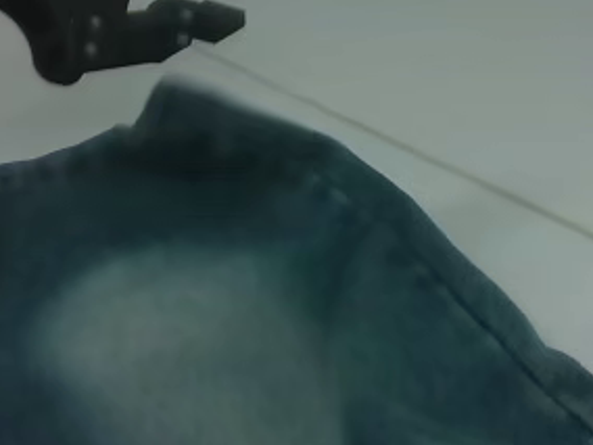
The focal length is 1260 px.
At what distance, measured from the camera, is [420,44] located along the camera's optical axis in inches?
25.90

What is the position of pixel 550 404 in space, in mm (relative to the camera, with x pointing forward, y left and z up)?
(383, -77, -55)

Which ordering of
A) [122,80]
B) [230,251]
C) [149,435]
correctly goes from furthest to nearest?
[122,80] > [230,251] > [149,435]

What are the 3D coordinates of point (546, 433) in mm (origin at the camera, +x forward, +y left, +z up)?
(373, -74, -62)

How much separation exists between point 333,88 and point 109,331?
22.2 centimetres

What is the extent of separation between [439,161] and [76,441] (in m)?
0.225

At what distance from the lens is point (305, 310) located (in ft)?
1.439

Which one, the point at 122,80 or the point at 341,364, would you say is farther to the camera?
the point at 122,80

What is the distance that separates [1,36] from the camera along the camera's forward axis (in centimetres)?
69.0

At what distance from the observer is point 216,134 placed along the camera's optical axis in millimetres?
522

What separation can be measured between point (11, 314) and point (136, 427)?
8.0 centimetres

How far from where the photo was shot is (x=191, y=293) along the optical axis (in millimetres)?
454

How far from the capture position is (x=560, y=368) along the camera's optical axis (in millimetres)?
396

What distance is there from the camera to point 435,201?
519 mm

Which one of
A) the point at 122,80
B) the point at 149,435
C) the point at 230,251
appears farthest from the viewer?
the point at 122,80

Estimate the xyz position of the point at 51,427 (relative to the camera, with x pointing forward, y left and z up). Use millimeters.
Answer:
(397, 76, -64)

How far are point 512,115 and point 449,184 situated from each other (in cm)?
7.3

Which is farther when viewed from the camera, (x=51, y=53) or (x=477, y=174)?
(x=477, y=174)

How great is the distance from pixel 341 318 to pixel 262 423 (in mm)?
55

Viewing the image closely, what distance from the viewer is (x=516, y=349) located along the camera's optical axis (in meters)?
0.403

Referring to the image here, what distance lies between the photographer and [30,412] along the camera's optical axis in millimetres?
403

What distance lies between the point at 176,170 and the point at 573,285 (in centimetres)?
16.7

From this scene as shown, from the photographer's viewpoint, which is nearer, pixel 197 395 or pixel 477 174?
pixel 197 395
